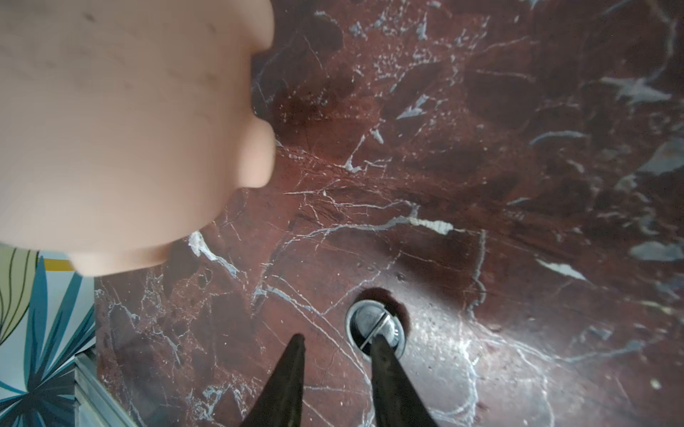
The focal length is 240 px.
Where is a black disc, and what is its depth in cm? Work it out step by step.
Pixel: (374, 321)
Edges: (346, 330), (403, 328)
Size in the image = sqrt((403 - 346)^2 + (330 - 328)^2) = 57 px
True size ≈ 3.5 cm
Depth = focal length * true size / size in the image = 240 * 3.5 / 57 = 14.7 cm
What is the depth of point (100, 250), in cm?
7.0
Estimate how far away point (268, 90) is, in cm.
16.7
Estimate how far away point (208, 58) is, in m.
0.070
